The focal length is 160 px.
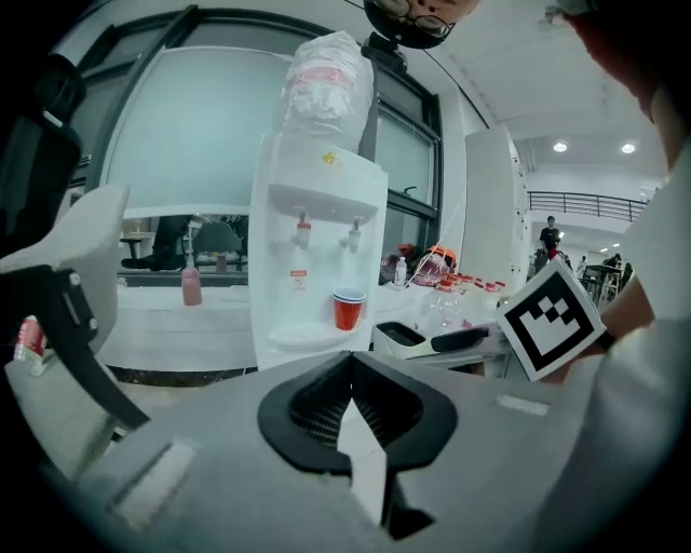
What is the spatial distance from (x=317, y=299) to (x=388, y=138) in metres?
1.442

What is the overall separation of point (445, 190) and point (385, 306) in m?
1.341

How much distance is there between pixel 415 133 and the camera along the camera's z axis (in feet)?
3.945

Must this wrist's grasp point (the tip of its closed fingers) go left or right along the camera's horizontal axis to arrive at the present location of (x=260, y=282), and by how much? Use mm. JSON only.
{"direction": "left", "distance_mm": 154}

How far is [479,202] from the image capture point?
110.0 cm

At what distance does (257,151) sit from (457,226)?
1.627 metres

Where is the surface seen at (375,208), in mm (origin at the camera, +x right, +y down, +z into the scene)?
(65, -145, 358)

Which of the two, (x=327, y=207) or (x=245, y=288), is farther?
(x=245, y=288)

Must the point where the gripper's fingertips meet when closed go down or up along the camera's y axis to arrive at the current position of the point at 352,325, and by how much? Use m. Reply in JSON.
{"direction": "down", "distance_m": 0.068}

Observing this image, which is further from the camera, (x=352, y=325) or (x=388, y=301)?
(x=388, y=301)

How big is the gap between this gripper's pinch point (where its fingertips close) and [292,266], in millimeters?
238

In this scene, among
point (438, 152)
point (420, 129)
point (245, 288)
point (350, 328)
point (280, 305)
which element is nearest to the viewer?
point (280, 305)

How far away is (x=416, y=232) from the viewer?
1617mm

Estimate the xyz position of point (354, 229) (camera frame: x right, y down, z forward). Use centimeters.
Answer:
(1.6, -8.5, 32.3)

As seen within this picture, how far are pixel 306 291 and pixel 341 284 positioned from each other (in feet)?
0.277

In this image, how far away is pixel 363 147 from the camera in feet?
3.135

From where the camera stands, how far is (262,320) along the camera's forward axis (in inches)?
10.57

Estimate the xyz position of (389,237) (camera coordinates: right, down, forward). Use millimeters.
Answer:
(406, -332, 1512)

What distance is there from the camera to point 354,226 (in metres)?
0.319

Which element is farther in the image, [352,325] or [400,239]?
[400,239]

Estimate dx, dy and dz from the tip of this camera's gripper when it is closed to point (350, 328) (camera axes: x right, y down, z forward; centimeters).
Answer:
(0.0, 7.5, 24.4)

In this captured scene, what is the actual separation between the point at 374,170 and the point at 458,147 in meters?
1.671

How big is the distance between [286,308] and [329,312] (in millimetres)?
100

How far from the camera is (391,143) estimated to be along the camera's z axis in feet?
3.701

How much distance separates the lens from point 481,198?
108.9 cm

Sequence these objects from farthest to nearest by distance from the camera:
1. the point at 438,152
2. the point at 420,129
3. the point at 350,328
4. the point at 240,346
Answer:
the point at 438,152 > the point at 420,129 > the point at 240,346 > the point at 350,328

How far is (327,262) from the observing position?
1.142ft
